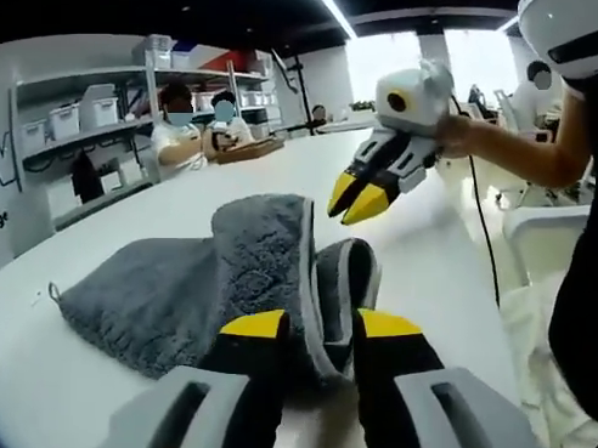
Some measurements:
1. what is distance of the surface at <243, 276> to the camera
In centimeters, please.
15.9 cm
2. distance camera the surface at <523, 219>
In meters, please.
0.349 m
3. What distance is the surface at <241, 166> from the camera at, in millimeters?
1034 mm
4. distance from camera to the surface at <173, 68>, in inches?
86.3 in
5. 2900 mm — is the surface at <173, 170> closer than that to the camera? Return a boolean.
true
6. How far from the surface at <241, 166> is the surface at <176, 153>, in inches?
21.8 in
